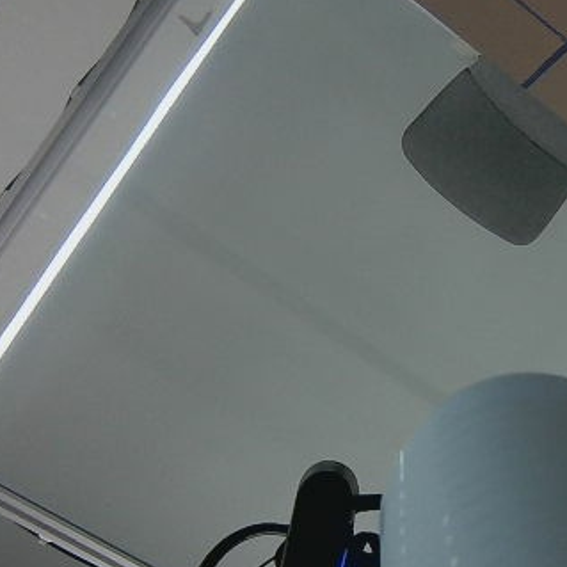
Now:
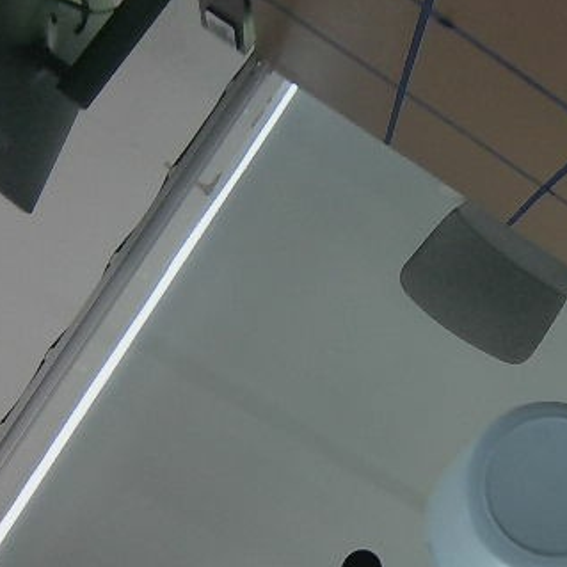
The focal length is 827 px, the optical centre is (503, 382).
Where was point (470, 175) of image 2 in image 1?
[484, 23]
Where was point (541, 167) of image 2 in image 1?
out of view
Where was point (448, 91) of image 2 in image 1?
out of view
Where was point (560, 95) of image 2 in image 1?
out of view
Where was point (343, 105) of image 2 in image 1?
out of view
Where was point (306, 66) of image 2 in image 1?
out of view
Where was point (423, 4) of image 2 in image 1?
out of view
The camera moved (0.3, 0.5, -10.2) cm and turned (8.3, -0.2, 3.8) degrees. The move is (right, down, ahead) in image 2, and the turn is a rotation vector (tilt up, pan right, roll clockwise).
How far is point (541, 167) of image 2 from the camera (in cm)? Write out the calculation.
Same point in image 1: out of view, so can't triangulate
Depth by eye ≈ 103.6 cm
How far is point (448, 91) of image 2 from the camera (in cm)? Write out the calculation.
Same point in image 1: out of view, so can't triangulate
Depth by eye ≈ 98.4 cm
